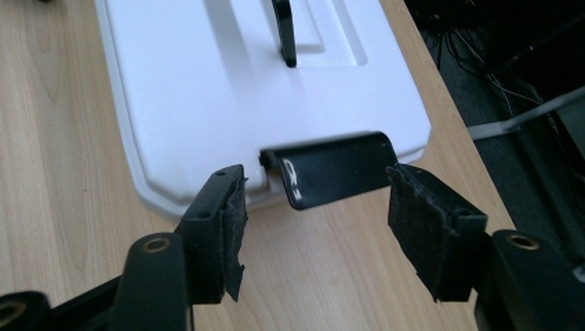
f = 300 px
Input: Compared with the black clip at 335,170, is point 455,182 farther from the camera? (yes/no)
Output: yes
